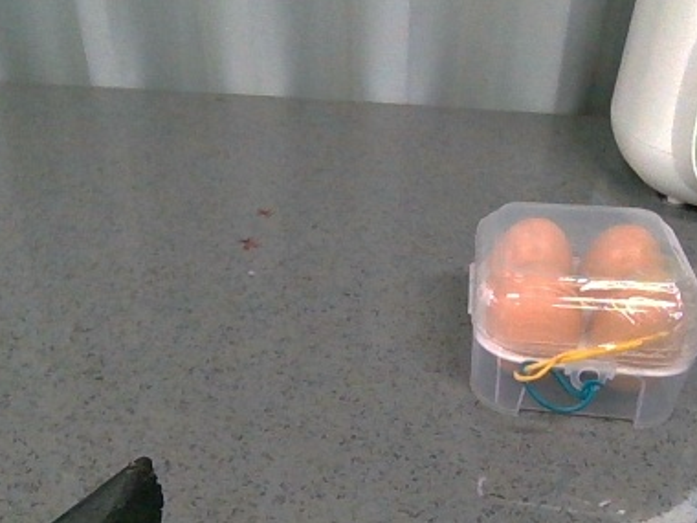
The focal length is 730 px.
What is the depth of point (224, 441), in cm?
30.7
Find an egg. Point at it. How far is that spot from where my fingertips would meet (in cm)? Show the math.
Where the fingertips would meet: at (457, 486), depth ≈ 10.2 cm
Egg: at (531, 307), depth ≈ 30.9 cm
Ahead = object depth - fingertip depth = 30.9 - 10.2 = 20.7 cm
Right of the fingertips ≈ 4.9 cm
Down from the fingertips ≈ -3.2 cm
Distance = sqrt(ahead^2 + right^2 + down^2) = sqrt(20.7^2 + 4.9^2 + (-3.2)^2) = 21.5 cm
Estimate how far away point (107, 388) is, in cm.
33.3
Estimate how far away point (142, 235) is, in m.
0.467
